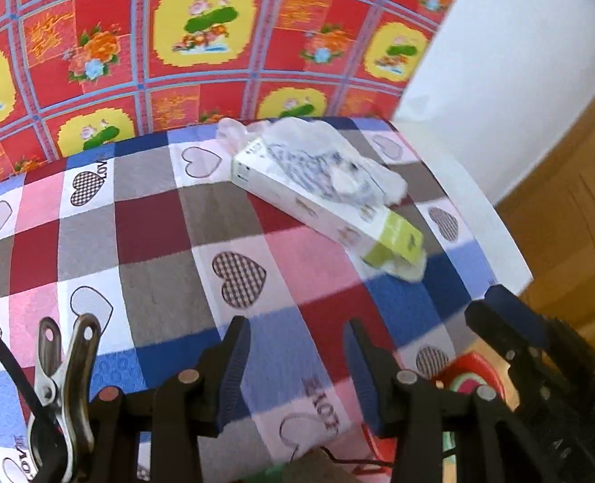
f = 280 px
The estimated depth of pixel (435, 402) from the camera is 6.2 cm.
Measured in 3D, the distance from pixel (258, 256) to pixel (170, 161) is 16.4 cm.
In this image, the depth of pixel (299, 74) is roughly 34.1 cm.
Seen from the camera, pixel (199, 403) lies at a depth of 6.8 cm.
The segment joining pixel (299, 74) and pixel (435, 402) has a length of 39.9 cm.
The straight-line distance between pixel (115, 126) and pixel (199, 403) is 35.9 cm.
